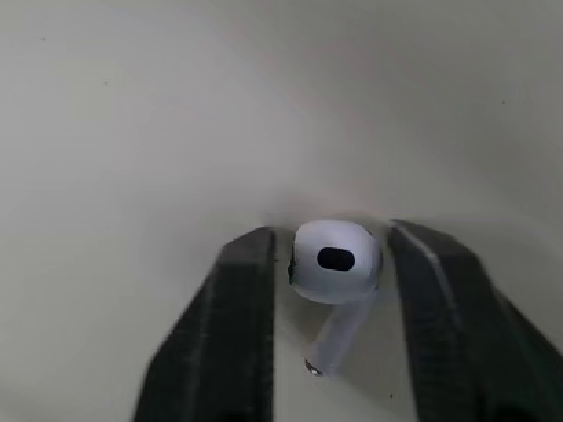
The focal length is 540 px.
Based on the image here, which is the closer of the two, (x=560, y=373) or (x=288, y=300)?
(x=560, y=373)

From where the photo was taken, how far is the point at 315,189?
0.103 metres

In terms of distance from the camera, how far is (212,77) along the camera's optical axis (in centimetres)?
10.0

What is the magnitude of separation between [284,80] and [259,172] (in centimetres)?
1.8

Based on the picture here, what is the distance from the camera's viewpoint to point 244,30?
97 mm

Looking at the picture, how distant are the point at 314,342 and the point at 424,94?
5.3cm

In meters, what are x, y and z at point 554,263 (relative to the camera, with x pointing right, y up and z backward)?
(0.052, -0.010, -0.102)

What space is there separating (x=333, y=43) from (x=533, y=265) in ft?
0.187

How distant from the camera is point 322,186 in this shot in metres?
0.103

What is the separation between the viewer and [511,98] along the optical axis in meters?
0.096

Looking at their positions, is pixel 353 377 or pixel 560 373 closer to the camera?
pixel 560 373

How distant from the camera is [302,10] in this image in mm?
95

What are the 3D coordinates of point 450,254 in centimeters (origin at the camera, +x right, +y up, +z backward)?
(2.6, -0.7, -8.1)

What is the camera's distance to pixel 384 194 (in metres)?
0.102

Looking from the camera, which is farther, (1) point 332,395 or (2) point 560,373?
(1) point 332,395

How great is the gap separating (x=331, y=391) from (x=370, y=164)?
0.046 metres

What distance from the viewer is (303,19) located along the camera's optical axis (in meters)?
0.096

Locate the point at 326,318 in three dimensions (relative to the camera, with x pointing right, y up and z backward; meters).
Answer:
(0.009, -0.021, -0.108)

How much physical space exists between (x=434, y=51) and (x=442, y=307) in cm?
4.8

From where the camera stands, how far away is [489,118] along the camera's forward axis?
97 mm

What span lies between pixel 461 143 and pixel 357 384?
5.1 cm
